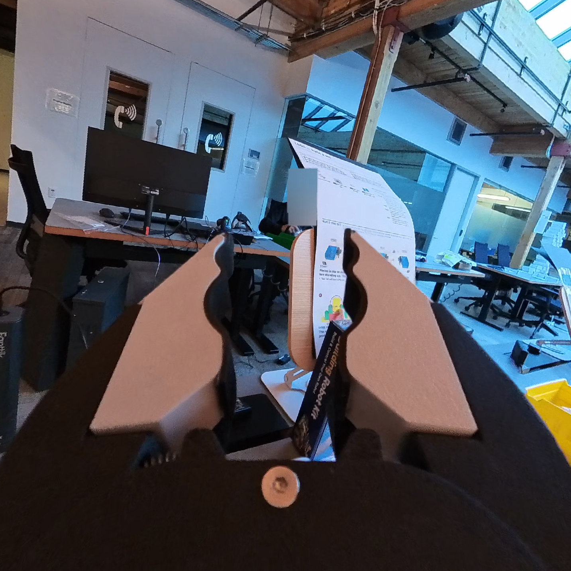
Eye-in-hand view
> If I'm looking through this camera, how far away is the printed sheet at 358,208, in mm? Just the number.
603
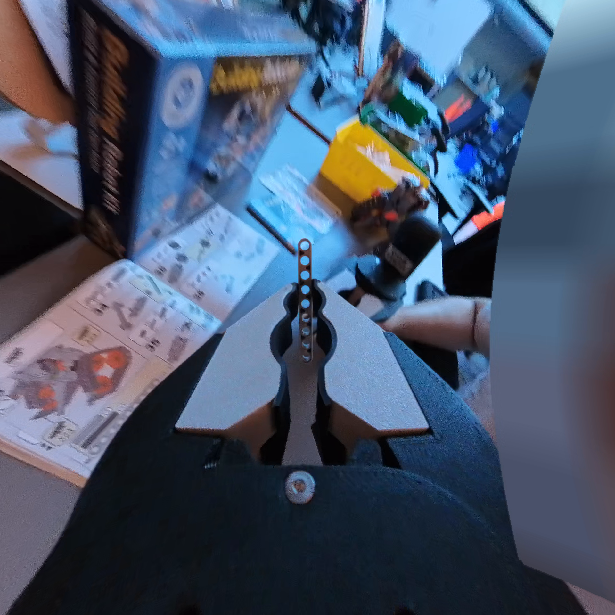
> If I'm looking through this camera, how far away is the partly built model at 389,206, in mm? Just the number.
544
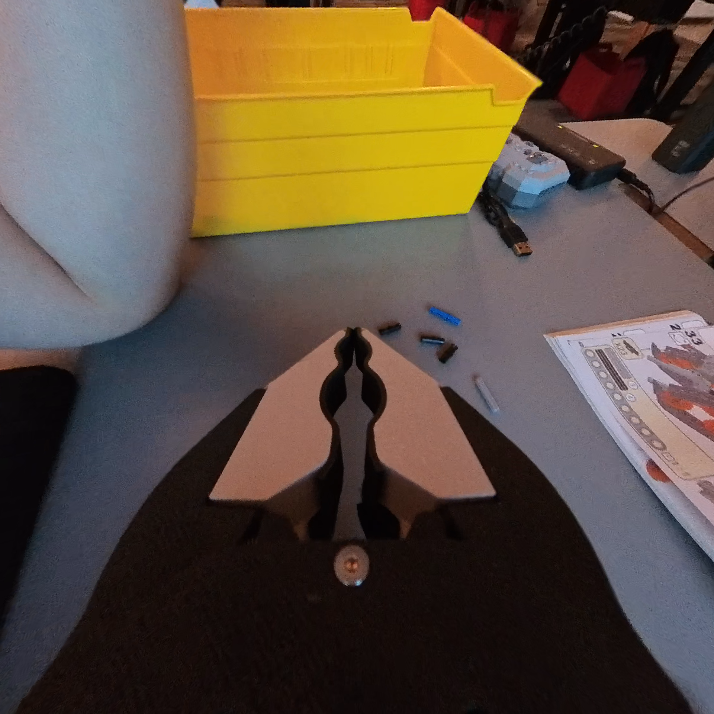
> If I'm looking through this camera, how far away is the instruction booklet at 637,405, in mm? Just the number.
188
